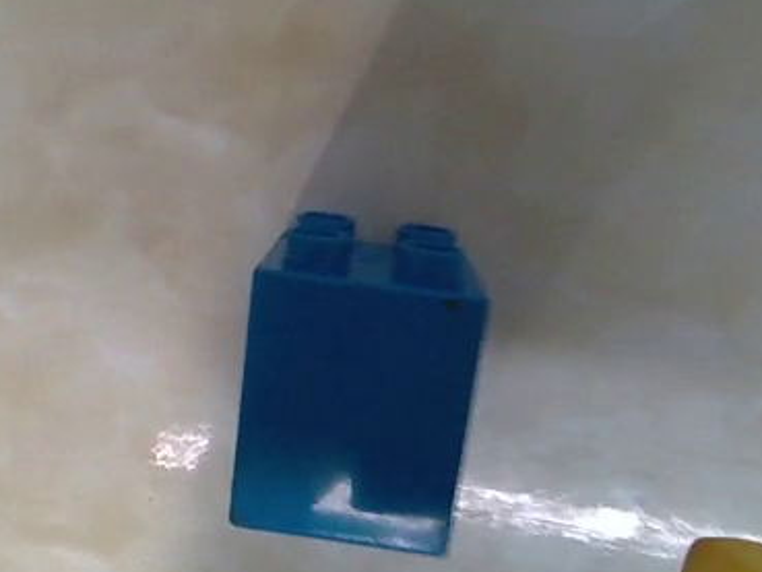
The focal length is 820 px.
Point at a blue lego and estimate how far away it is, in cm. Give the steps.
Position in the image: (366, 329)
Edge pixels: (247, 363), (472, 396)
Span in pixels = √((472 − 247)² + (396 − 363)²) = 227 px
True span ≈ 3.0 cm
Depth = focal length × true span / span in pixels = 820 × 3.0 / 227 = 10.8 cm
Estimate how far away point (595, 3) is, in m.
0.13
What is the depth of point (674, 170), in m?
0.13
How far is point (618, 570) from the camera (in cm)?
14.6
